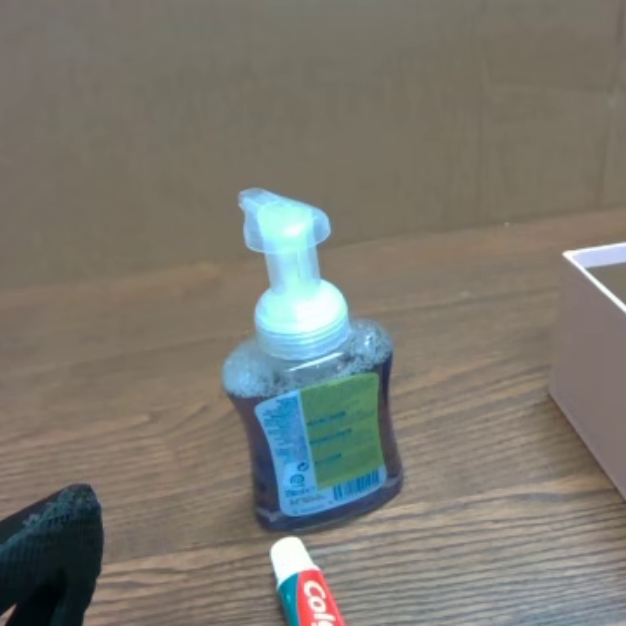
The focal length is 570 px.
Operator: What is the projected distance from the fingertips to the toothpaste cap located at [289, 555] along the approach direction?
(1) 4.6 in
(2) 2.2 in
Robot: 1
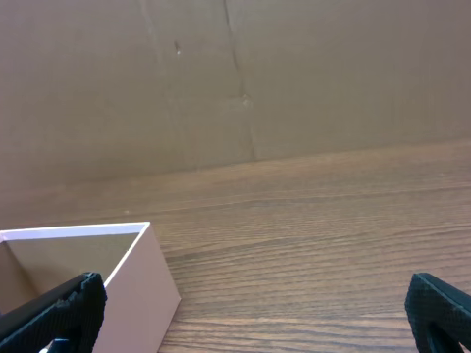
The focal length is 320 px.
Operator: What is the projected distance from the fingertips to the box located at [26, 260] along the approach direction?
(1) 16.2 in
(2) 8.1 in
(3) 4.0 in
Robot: 2
